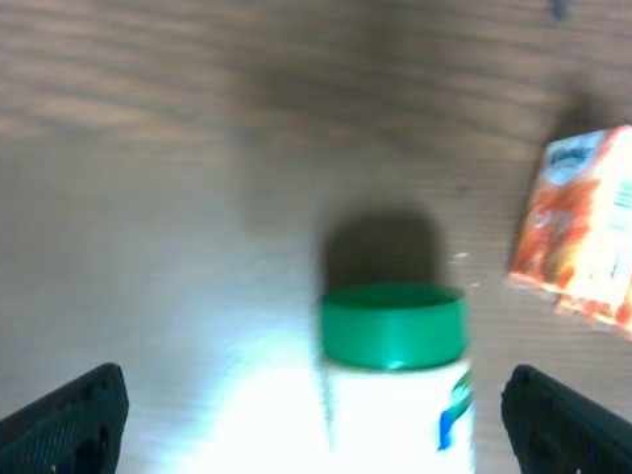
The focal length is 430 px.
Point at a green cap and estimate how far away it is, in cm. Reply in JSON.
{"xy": [391, 323], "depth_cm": 16.2}
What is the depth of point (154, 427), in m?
0.220
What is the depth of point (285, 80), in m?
0.215
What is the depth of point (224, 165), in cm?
21.6
